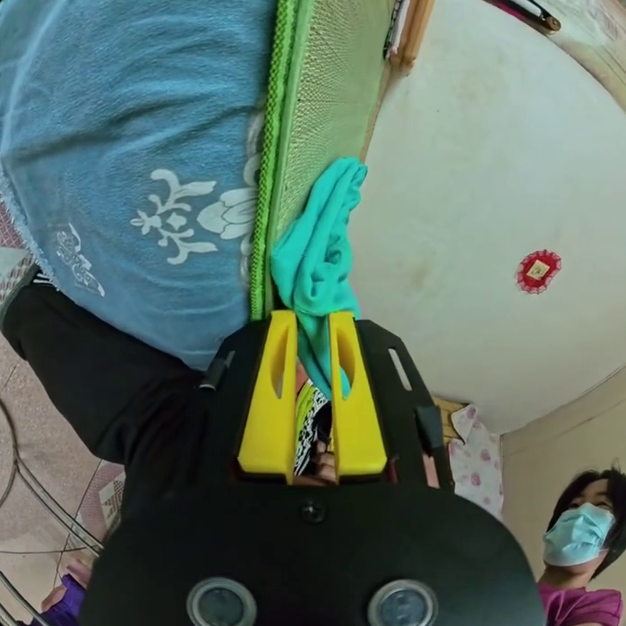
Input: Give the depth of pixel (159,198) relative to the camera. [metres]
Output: 0.152 m
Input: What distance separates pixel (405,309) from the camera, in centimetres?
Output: 211.0 cm
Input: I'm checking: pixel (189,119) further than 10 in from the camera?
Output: no
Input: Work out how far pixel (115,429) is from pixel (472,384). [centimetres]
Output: 330.2 cm
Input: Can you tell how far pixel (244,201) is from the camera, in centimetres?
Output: 16.9 cm
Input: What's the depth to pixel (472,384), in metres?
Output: 2.614 m
